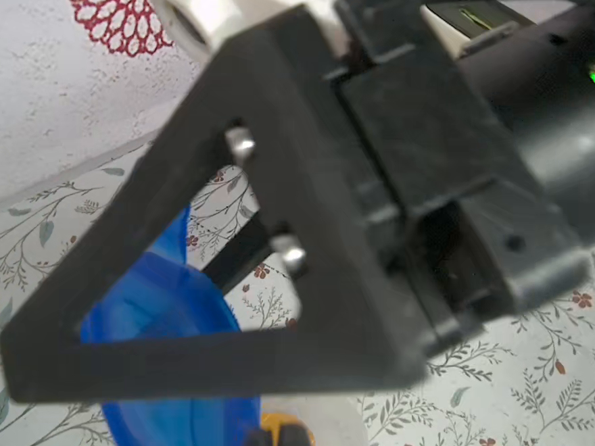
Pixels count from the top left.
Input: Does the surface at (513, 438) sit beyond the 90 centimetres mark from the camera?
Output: no
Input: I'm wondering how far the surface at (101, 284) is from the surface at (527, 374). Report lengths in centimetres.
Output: about 41.3 centimetres
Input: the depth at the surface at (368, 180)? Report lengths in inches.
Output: about 3.1 inches
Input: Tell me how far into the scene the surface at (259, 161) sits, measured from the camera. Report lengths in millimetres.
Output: about 80 millimetres
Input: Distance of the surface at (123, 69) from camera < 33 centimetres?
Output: no
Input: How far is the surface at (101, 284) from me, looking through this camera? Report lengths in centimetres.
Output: about 9.7 centimetres
